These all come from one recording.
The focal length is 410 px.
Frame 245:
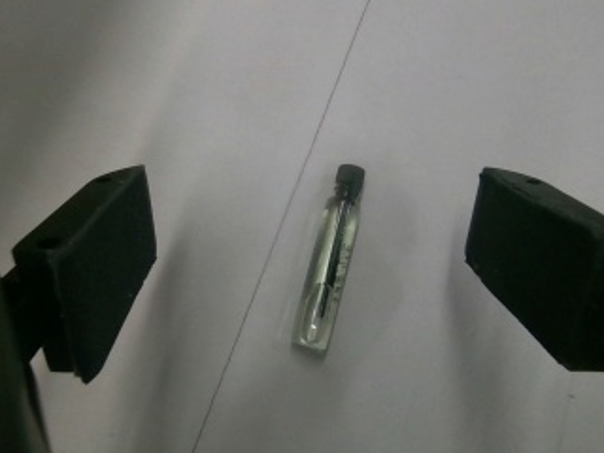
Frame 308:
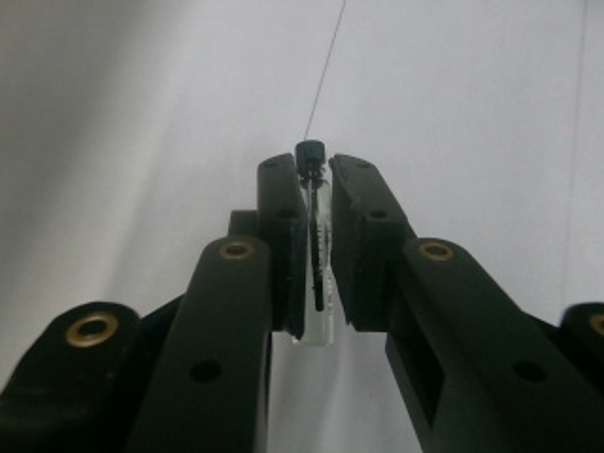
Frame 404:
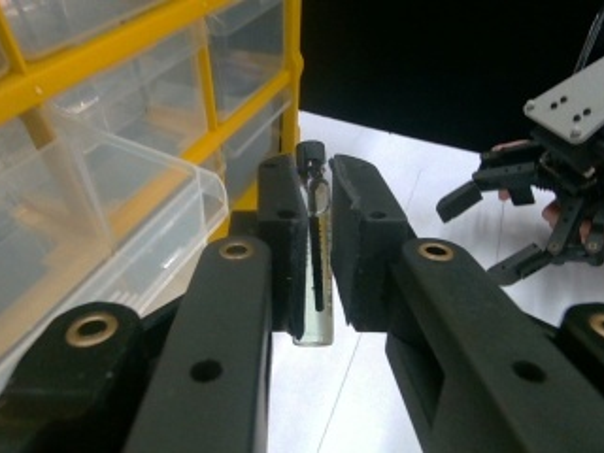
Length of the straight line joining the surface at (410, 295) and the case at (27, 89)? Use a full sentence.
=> The distance from the surface at (410, 295) to the case at (27, 89) is 17.5 cm.
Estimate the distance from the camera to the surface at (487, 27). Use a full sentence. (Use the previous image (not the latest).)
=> The surface at (487, 27) appears at a camera distance of 16.4 cm.
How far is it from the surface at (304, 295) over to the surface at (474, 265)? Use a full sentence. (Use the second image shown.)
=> A straight line from the surface at (304, 295) to the surface at (474, 265) would be 3.5 cm long.
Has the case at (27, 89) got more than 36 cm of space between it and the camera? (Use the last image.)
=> No
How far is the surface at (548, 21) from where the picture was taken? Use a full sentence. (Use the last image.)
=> The camera sees the surface at (548, 21) at a depth of 85.2 cm.
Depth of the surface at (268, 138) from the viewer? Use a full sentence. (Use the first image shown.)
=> Measured from the camera, the surface at (268, 138) is 12.5 cm away.
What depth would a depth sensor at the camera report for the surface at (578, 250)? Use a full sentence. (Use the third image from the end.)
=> The surface at (578, 250) lies at roughly 7.3 cm from the camera.
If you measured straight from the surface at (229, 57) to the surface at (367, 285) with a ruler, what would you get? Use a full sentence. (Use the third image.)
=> The surface at (229, 57) and the surface at (367, 285) sit about 26.1 cm from each other.
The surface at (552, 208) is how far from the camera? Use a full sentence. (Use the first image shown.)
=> Looking through the camera, the surface at (552, 208) is about 7.8 cm away.
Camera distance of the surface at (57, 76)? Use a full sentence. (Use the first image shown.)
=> The surface at (57, 76) appears at a camera distance of 12.3 cm.
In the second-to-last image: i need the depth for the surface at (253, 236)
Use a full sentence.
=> The estimated depth of the surface at (253, 236) from the camera is 9.1 cm.
